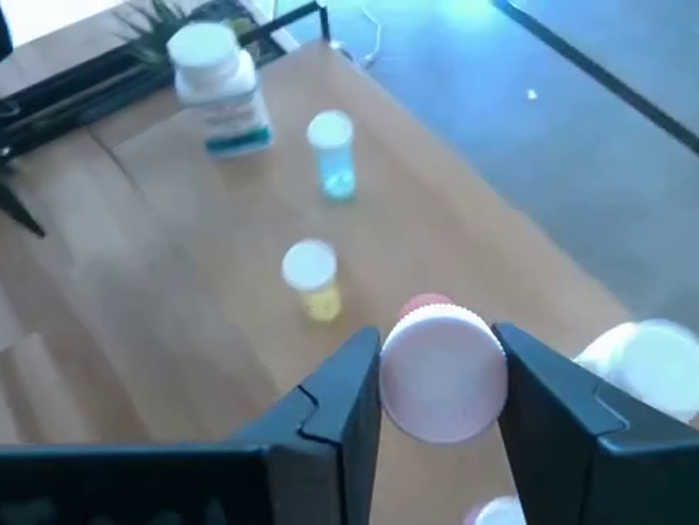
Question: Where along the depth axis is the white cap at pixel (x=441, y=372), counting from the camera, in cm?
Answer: 9.0

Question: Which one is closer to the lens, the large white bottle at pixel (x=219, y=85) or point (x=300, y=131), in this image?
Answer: large white bottle at pixel (x=219, y=85)

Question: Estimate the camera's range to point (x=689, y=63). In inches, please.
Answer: 66.4

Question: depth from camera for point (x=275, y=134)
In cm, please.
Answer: 36.4

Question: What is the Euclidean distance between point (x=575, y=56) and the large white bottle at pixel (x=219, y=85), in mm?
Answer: 1879

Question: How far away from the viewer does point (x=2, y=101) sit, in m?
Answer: 0.576

